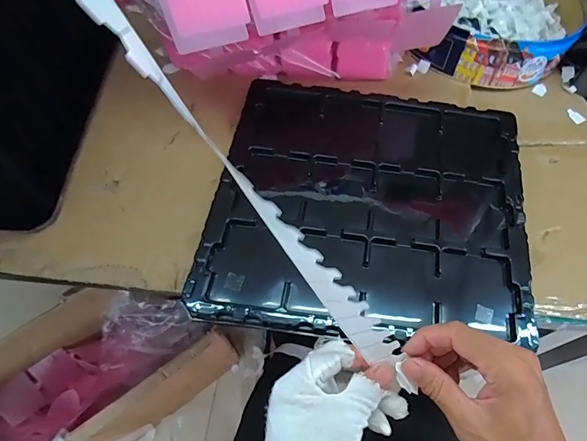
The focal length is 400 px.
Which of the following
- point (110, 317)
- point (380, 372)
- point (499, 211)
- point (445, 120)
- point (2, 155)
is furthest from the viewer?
point (110, 317)

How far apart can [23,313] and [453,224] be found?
128.9 centimetres

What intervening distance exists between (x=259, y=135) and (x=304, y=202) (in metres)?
0.122

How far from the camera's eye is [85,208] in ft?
1.641

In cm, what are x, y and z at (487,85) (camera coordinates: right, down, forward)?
(29.4, -20.3, 57.3)

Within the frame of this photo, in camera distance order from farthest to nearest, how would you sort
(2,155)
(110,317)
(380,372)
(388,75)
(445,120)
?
(110,317) > (388,75) > (445,120) > (2,155) > (380,372)

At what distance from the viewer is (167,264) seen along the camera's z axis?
471mm

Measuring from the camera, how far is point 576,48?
560mm

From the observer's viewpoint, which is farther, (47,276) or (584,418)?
(584,418)

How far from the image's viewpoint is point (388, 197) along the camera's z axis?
1.579 ft

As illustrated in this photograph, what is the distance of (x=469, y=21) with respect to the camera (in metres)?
0.614

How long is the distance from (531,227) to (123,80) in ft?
1.878

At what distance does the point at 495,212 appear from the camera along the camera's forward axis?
1.508ft

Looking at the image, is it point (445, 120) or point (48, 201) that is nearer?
point (48, 201)

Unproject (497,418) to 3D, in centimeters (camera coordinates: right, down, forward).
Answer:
(14.0, 13.6, 25.3)

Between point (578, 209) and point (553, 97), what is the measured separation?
199mm

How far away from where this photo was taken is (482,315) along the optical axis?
40.5 cm

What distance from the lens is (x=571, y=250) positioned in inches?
17.79

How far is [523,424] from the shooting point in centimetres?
24.2

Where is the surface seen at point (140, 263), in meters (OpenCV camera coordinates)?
(-0.166, 0.049, 0.472)

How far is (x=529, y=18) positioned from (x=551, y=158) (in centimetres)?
25.7

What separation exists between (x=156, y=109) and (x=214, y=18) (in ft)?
0.622
